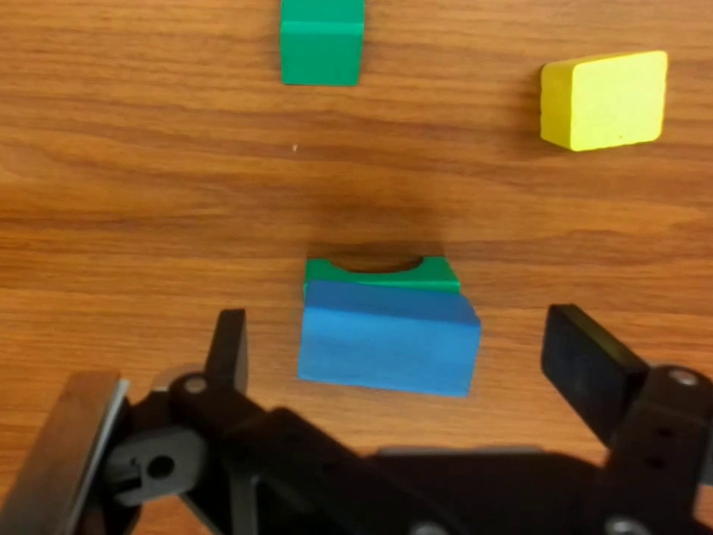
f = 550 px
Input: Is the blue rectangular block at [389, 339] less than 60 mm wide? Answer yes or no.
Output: Yes
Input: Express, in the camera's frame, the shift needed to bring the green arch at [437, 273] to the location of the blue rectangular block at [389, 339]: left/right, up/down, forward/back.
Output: Left: 24 mm, then down: 23 mm, then back: 33 mm
